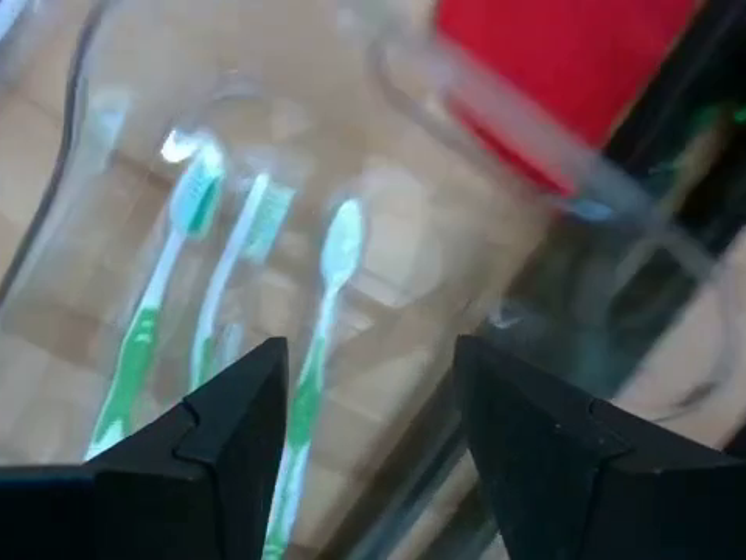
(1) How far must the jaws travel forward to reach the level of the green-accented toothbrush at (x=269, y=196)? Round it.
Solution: about 10cm
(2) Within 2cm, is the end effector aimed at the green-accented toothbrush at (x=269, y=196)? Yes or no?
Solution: no
